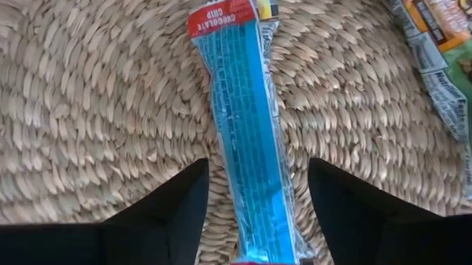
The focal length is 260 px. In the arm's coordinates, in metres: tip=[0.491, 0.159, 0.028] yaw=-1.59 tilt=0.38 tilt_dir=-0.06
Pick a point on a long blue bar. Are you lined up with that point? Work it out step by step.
Long blue bar: at (246, 123)
Going straight down, the gripper lands at: (261, 167)
Offset right in the image ≈ -0.006 m
Offset up in the image ≈ 0.019 m
Image right, in the arm's axes = (cos(yaw), sin(yaw)) = (cos(-1.59), sin(-1.59)) = (-0.019, -1.000)
Image up, in the arm's axes = (-sin(yaw), cos(yaw)) = (1.000, -0.019)
Move = offset right × image right + offset up × image up = -0.006 × (-0.019, -1.000) + 0.019 × (1.000, -0.019) = (0.019, 0.006) m
New position = tip + move = (0.491, 0.159) + (0.019, 0.006) = (0.510, 0.165) m
Length of the move = √(0.019² + 0.006²) = 0.01992 m
Lined up (within 0.02 m)? 0.01992 < 0.02, so yes
